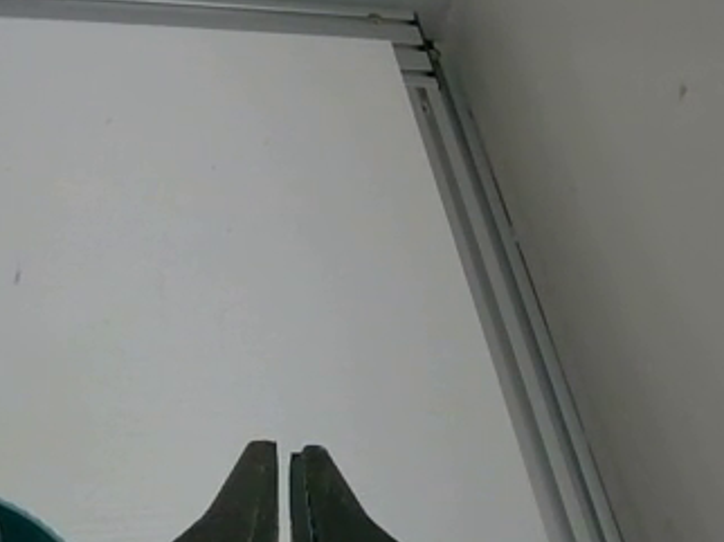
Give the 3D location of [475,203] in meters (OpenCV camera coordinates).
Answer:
(0.079, -0.047, 0.640)

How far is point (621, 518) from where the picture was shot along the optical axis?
53.0 cm

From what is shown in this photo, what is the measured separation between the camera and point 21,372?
1.469ft

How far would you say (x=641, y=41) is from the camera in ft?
1.717

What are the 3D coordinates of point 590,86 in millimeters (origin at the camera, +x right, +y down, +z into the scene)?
(141, -114, 570)

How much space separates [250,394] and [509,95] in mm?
313

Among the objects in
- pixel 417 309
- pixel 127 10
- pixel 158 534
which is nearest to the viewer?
pixel 158 534

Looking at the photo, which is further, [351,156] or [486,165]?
[486,165]

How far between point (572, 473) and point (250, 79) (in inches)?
13.36

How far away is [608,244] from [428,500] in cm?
19.6

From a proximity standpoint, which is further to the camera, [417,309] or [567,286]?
[567,286]

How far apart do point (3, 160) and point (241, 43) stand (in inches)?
7.92

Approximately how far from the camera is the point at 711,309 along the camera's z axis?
0.469 metres

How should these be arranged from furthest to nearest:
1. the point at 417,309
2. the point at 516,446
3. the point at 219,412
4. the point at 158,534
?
the point at 417,309 → the point at 516,446 → the point at 219,412 → the point at 158,534

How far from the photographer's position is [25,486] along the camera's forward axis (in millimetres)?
412

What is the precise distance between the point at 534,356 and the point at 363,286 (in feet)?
0.407

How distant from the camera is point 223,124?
593 mm

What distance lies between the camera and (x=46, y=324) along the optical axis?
18.43 inches

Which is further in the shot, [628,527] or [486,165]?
[486,165]

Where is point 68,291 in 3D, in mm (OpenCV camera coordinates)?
(-164, 11, 484)

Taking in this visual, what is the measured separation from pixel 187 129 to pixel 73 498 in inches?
10.34

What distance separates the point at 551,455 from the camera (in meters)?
0.529

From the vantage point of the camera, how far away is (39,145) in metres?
0.539
